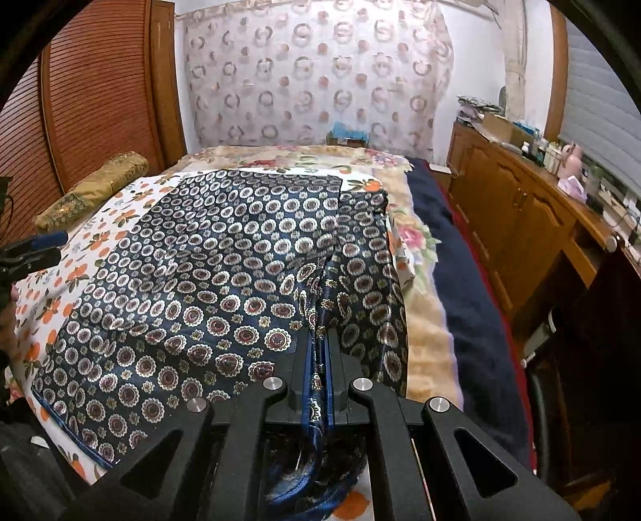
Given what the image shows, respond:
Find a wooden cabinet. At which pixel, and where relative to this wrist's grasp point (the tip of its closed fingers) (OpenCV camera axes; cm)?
[517,209], offset (104.0, -34.8, 87.9)

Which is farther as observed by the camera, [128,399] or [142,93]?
[142,93]

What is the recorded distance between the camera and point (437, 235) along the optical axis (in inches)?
32.51

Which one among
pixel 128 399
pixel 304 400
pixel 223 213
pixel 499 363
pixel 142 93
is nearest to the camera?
pixel 304 400

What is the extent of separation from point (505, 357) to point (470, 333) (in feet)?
0.37

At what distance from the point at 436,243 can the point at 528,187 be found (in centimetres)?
74.1

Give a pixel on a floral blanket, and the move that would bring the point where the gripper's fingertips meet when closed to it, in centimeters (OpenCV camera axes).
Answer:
(425, 321), offset (24.8, 8.6, 42.2)

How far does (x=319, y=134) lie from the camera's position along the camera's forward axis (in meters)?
1.78

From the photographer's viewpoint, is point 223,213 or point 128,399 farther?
point 223,213

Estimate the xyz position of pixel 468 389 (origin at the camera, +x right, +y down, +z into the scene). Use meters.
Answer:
(0.307, 0.248, 0.415)

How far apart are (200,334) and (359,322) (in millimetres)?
113

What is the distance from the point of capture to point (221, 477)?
0.136 ft

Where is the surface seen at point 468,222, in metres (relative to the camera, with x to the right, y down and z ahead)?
(1.045, -0.323, 1.539)

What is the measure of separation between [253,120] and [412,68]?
4.263ft

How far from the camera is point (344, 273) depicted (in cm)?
20.2

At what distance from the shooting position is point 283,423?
0.218ft

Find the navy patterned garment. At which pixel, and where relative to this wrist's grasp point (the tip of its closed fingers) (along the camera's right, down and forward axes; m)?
(208, 281), offset (-0.095, -0.026, 0.078)

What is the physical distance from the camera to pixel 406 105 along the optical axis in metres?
1.54

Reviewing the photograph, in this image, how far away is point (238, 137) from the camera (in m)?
1.82

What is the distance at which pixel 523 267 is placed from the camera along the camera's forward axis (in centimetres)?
97.0
